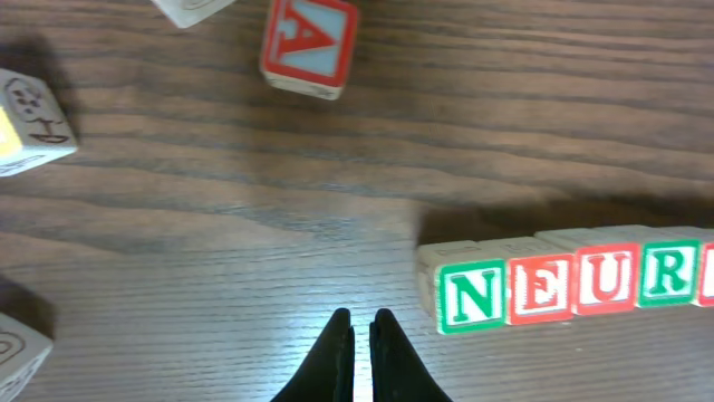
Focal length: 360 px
Q1. So how far away from us is the cube at pixel (309, 45) in this picture in cm? Answer in a sentence.
A1. I'd estimate 12.5 cm.

Q2. Kindly provide the distance between the cube at pixel (309, 45) and the spot at (368, 88). Measure in cm. Answer in a sentence.
A2. It's about 4.0 cm.

Q3. What distance separates the spot at (368, 88) from the camera in cm? Tell me briefly.
A3. Roughly 15.9 cm.

Q4. what depth is the spot at (526, 168) at
Measure in cm. Answer in a sentence.
A4. I'd say 17.4 cm.

